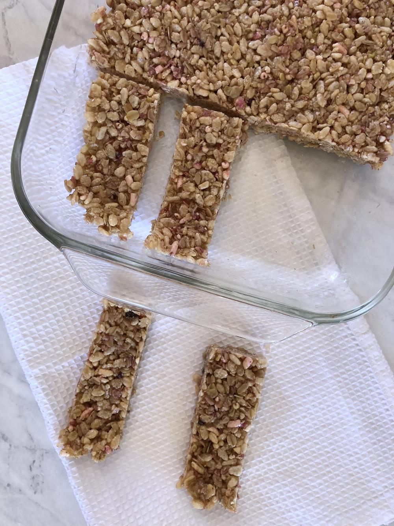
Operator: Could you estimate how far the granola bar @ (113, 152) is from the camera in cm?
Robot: 35.2
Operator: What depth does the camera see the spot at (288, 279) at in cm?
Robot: 36.5
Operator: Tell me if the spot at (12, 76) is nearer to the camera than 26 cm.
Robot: no
